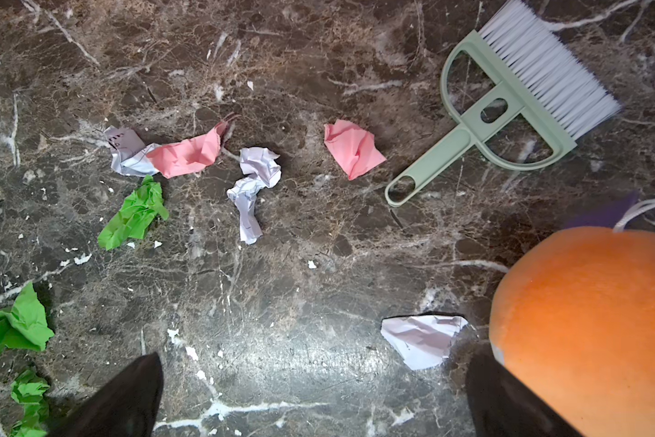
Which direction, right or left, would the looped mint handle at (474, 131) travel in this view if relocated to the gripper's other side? Left
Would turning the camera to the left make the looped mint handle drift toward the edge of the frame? Yes
